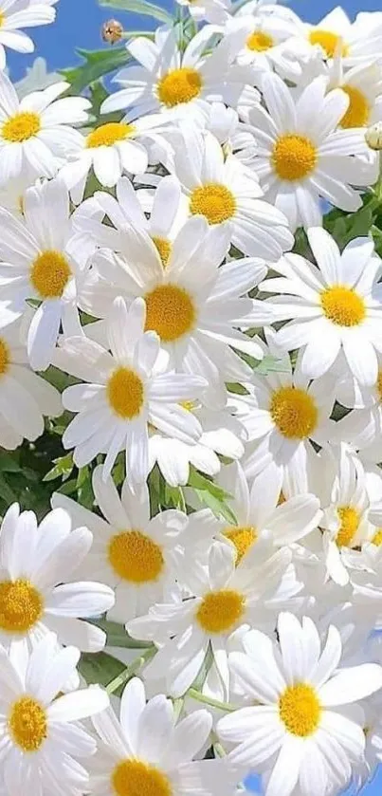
- Looking at the daisy flower at pixel x=183, y=297, how wide is it, in inches?
- around 1.9 in
- How wide does the hand have to open to take the small daisy at pixel x=123, y=394, in inches?
- around 1.6 in
- Hey, how wide's the yellow pollen disc at pixel x=170, y=312, in inches?
- around 0.5 in
